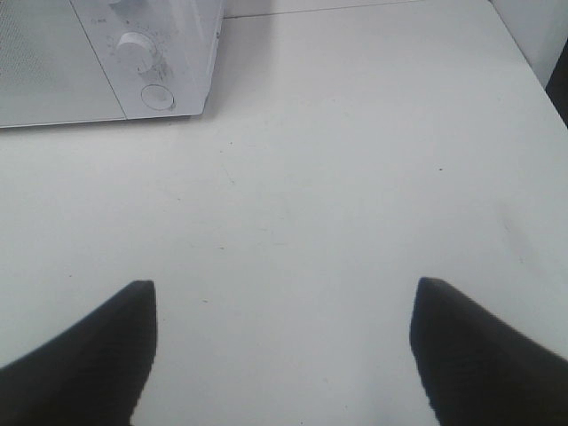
Operator: which direction does the round button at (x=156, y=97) need to go to line up with the gripper, right or left as seen in the picture?
Robot: right
Operator: How should the gripper move laterally to back off from the microwave at (x=82, y=59): to the right or to the left?
Robot: right
